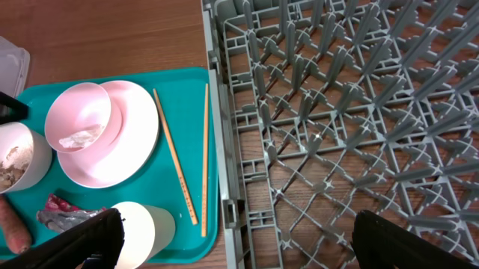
the grey dish rack @ 337,112 left or right of hand: Right.
the grey dish rack @ 337,112 forward offset from the gripper tips along the tool axis: 25 cm.
